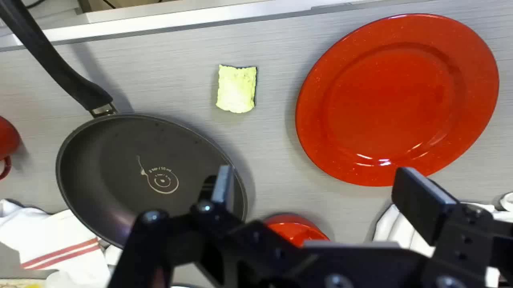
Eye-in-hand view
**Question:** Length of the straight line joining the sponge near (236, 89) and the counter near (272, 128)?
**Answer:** 3.6 in

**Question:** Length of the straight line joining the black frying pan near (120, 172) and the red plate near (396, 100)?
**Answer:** 18.7 in

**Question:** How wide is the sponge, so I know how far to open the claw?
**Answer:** 2.1 in

